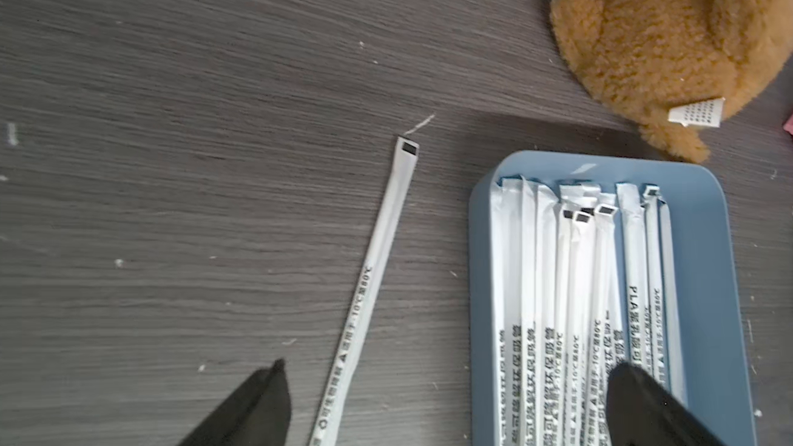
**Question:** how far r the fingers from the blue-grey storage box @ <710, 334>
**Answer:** 26.8 cm

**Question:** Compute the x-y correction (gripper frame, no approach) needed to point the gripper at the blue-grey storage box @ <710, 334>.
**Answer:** 18.6 cm right and 13.5 cm down

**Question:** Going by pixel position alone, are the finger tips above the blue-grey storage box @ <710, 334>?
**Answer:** no

